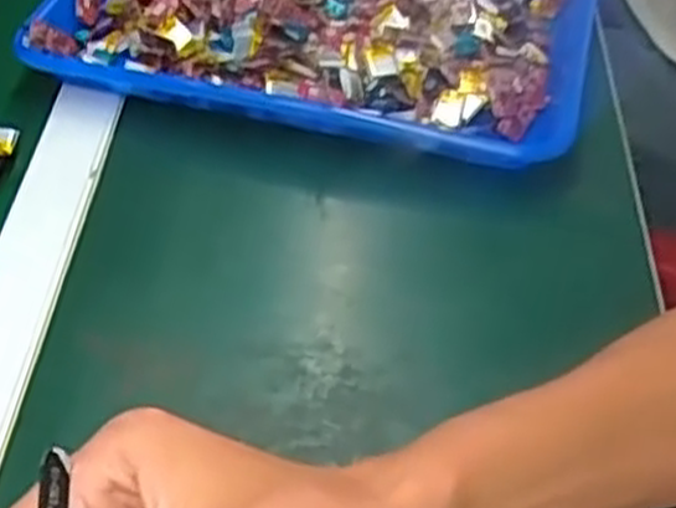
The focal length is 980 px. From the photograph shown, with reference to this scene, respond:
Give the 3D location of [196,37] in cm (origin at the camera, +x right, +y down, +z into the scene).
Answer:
(-8.7, -13.1, 60.3)

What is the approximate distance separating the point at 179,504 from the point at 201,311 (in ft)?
0.686

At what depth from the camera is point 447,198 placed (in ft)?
1.807

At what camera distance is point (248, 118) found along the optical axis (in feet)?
1.901

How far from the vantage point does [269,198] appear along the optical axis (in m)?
0.558

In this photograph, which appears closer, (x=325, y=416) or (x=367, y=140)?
(x=325, y=416)

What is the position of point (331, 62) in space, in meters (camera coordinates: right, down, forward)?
(-0.005, -0.112, 0.586)

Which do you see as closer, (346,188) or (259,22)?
(346,188)

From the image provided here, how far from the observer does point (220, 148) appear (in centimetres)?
58.8

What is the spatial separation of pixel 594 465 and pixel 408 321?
0.152 metres

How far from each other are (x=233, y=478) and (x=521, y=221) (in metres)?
0.290

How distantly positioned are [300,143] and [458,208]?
10.2 centimetres

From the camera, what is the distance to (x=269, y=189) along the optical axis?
56.2 centimetres

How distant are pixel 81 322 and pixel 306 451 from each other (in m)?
0.128

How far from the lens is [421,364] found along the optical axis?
465 millimetres

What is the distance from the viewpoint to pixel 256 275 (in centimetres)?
50.7

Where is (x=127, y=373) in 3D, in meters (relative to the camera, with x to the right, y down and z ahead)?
(-0.097, 0.055, 0.441)

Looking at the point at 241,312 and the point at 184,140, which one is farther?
the point at 184,140

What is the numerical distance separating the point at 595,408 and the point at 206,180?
296 millimetres

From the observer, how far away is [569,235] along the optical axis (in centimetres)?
53.4

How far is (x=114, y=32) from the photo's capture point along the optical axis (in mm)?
605

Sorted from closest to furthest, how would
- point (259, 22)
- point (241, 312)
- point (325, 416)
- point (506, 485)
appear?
point (506, 485) → point (325, 416) → point (241, 312) → point (259, 22)

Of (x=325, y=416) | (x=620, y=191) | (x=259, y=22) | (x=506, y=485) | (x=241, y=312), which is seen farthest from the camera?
(x=259, y=22)
